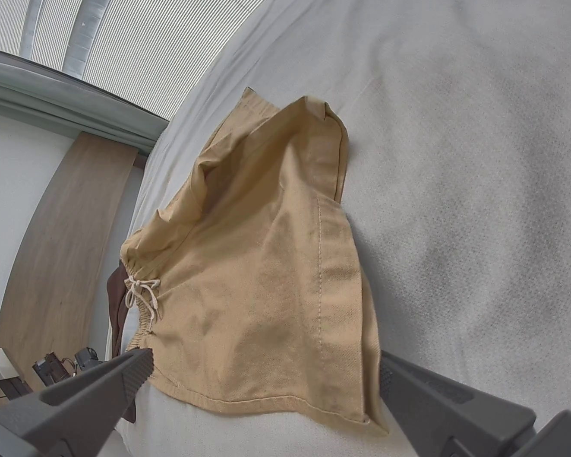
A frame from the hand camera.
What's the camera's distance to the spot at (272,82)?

I'd estimate 11.9 inches.

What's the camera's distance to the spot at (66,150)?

I'd estimate 35.1 inches.

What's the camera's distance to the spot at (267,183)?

I'd estimate 8.3 inches.

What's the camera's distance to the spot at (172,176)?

I'd estimate 21.5 inches.

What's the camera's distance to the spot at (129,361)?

I'd estimate 2.4 inches.

